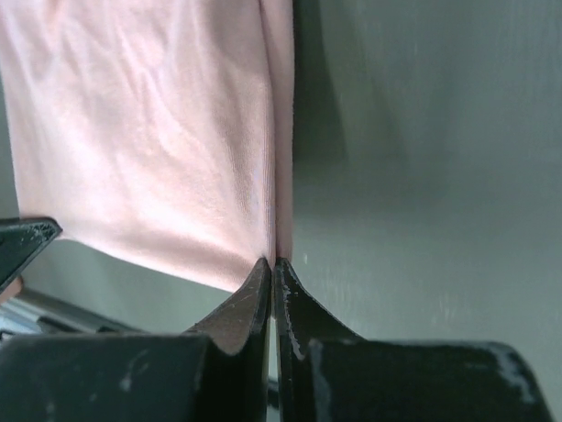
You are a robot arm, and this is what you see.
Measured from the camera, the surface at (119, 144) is 22 centimetres away.
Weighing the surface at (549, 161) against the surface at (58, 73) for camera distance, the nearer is the surface at (549, 161).
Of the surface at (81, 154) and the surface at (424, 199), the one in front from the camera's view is the surface at (424, 199).
